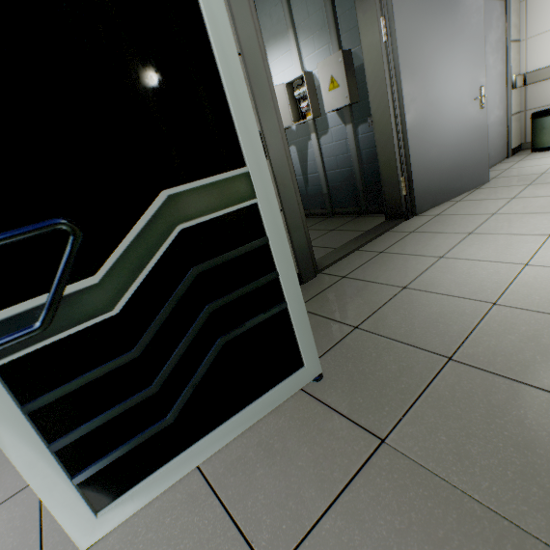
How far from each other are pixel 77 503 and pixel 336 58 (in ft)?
12.7

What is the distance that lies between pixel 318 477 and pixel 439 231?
237 cm

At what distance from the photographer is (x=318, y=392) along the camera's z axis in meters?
1.35

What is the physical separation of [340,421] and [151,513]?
71 cm

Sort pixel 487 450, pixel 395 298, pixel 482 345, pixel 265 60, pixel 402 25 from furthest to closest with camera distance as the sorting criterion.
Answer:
pixel 402 25
pixel 265 60
pixel 395 298
pixel 482 345
pixel 487 450

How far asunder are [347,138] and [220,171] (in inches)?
121

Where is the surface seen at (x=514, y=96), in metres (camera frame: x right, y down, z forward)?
(3.73, -2.79, 4.64)

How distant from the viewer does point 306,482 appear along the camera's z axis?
1.01 metres

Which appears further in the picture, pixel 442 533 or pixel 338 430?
pixel 338 430

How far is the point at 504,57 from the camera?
13.7 ft

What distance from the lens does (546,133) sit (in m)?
4.37

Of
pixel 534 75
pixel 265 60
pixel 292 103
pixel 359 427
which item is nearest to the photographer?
pixel 359 427

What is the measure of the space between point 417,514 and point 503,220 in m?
2.52

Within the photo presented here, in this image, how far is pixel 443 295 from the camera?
175 centimetres

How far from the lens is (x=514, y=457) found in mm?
897

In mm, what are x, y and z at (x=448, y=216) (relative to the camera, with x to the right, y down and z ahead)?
(1704, -577, 2978)

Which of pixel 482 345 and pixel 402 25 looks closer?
pixel 482 345

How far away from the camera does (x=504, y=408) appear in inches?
41.0

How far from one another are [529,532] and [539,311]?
1.03 metres

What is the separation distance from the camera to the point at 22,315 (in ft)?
2.68

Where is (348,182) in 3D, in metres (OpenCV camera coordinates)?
(0.95, -1.18, 3.90)

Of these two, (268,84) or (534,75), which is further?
(534,75)

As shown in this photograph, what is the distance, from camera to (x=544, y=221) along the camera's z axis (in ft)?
7.51
